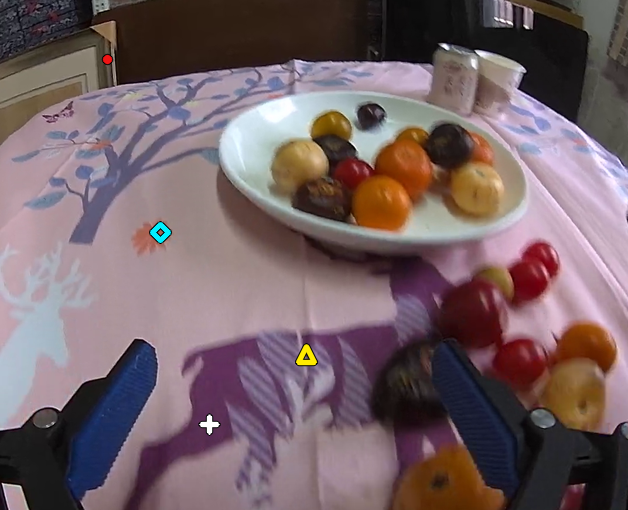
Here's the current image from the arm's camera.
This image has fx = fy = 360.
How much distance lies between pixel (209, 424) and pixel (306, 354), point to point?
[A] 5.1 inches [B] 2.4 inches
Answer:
B
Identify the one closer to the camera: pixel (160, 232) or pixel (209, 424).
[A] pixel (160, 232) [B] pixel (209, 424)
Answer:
B
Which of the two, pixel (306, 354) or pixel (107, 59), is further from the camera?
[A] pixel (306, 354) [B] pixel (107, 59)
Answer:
B
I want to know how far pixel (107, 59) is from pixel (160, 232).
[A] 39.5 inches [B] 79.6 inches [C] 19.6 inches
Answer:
A
